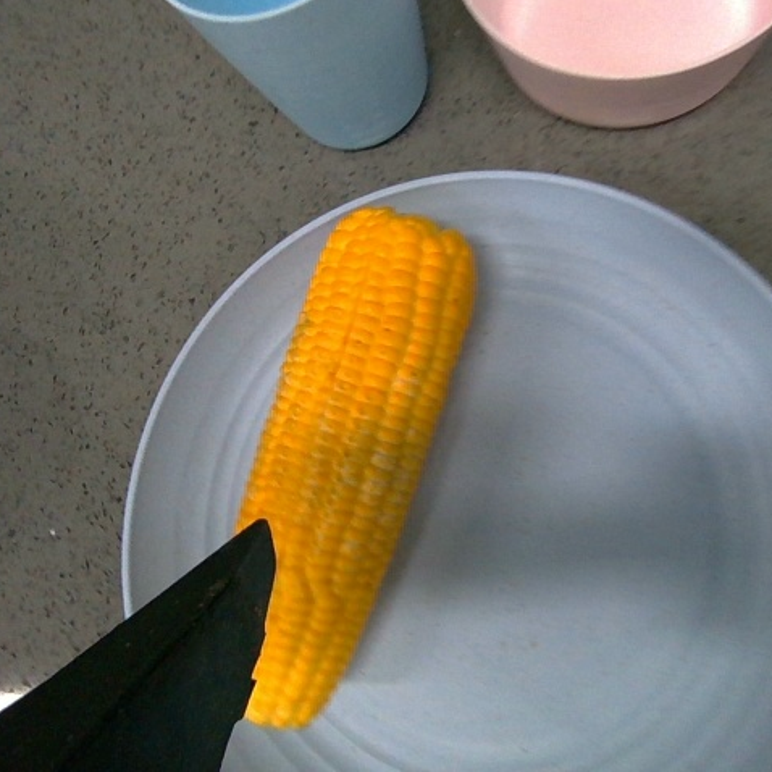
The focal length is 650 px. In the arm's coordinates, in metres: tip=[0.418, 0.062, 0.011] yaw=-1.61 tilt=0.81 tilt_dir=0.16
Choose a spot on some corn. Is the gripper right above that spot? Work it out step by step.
Corn: at (362, 451)
Where the gripper would land: (564, 553)
Gap right in the picture ≈ -0.051 m
Gap up in the picture ≈ 0.025 m
Picture right, in the arm's axes = (cos(yaw), sin(yaw)) = (cos(-1.61), sin(-1.61)) = (-0.039, -0.999)
Picture up, in the arm's axes = (-sin(yaw), cos(yaw)) = (0.999, -0.039)
Move = gap right * picture right + gap up * picture up = -0.051 * (-0.039, -0.999) + 0.025 * (0.999, -0.039) = (0.027, 0.050) m
Target = tip + move = (0.418, 0.062) + (0.027, 0.050) = (0.445, 0.112) m
Length of the move = sqrt(0.027^2 + 0.050^2) = 0.057 m
Lined up (within 0.02 m)? 0.057 >= 0.02, so no
